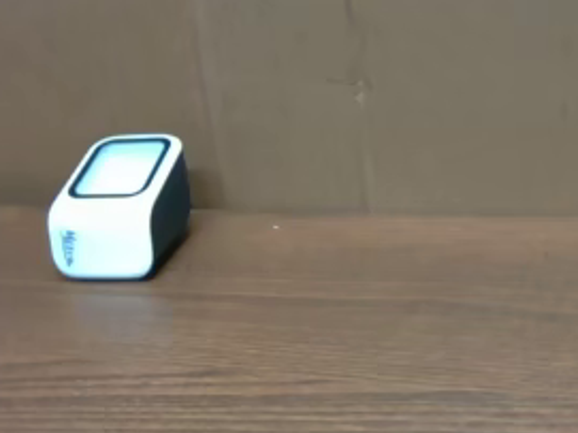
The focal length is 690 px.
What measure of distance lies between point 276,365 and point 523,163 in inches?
11.47

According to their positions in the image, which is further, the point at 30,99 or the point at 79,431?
the point at 30,99

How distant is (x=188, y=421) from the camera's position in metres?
0.41

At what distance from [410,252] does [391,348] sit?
0.14m

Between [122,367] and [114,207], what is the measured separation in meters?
0.15

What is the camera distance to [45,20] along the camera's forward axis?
2.310ft

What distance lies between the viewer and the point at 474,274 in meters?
0.52

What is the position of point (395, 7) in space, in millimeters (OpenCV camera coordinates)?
(90, -174, 573)

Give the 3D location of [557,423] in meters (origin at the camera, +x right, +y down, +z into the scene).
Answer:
(0.146, 0.112, 0.358)

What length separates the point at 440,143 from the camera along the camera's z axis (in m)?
0.61

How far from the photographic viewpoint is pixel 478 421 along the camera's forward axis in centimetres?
37.0

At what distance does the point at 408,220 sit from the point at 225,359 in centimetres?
24.3

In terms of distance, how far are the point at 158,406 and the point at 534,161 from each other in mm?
368

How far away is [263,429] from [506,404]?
5.44 inches

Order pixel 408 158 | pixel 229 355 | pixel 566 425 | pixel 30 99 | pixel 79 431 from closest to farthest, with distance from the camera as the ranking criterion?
pixel 566 425 → pixel 79 431 → pixel 229 355 → pixel 408 158 → pixel 30 99

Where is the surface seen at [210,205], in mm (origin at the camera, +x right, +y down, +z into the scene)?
(-77, -11, 720)

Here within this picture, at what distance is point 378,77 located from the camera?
1.977 feet

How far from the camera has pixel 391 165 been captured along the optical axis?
0.63 meters

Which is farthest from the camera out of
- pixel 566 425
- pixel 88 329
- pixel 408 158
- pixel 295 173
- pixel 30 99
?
pixel 30 99

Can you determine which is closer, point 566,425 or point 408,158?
point 566,425

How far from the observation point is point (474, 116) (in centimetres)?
58.5

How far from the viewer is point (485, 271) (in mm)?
521

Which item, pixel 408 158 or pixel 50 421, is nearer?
pixel 50 421
